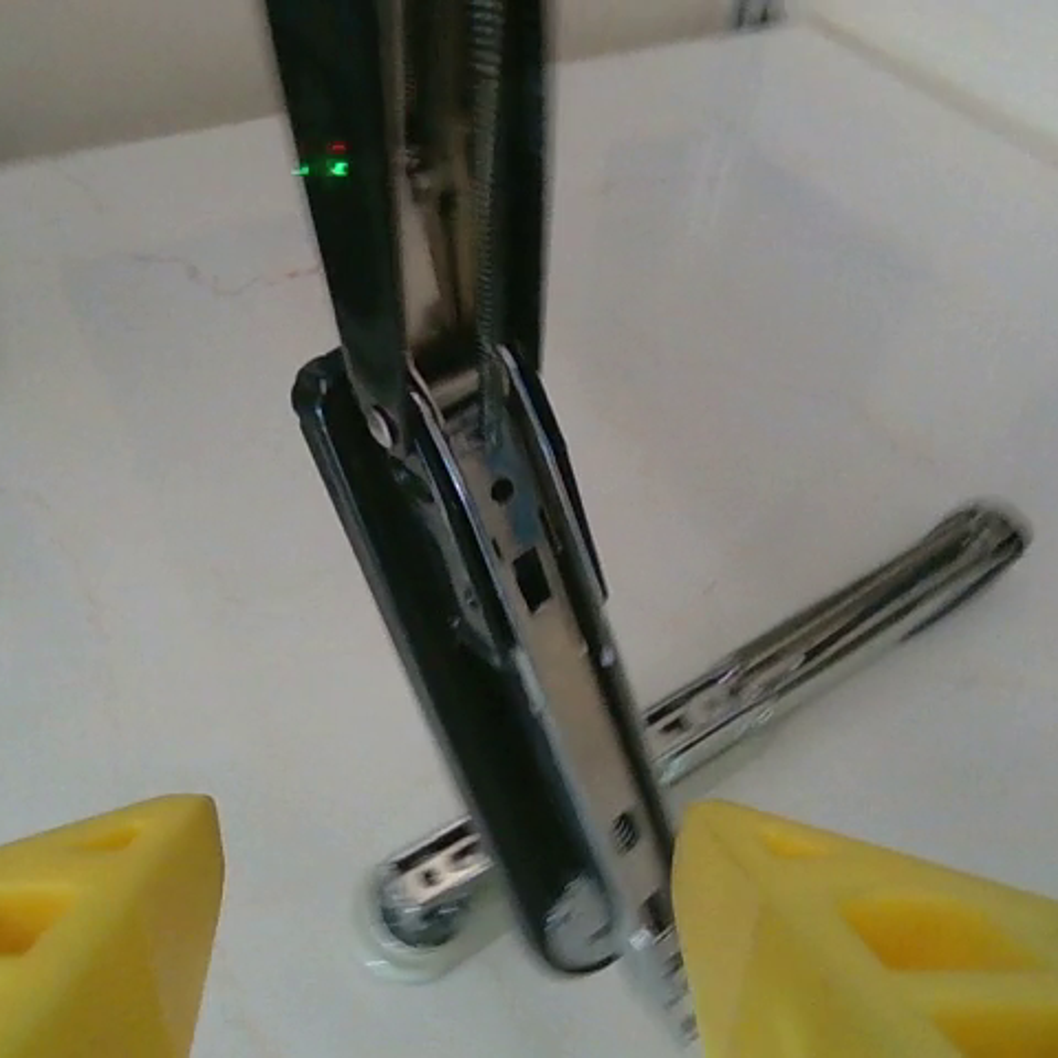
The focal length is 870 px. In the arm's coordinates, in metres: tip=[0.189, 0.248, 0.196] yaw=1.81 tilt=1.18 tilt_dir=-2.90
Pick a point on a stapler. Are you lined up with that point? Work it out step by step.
Stapler: pixel (413, 98)
Going straight down, the gripper lands: below the image
Gap right in the image: about -0.005 m
Gap up in the image: about 0.063 m
Image right, in the arm's axes = (cos(yaw), sin(yaw)) = (cos(1.81), sin(1.81)) = (-0.237, 0.972)
Image up, in the arm's axes = (-sin(yaw), cos(yaw)) = (-0.972, -0.237)
Move = gap right * image right + gap up * image up = -0.005 * (-0.237, 0.972) + 0.063 * (-0.972, -0.237) = (-0.060, -0.020) m
Target = tip + move = (0.189, 0.248) + (-0.060, -0.020) = (0.129, 0.228) m
Distance to move = sqrt((-0.060)^2 + (-0.020)^2) = 0.063 m
Lined up (within 0.02 m)? 0.063 >= 0.02, so no
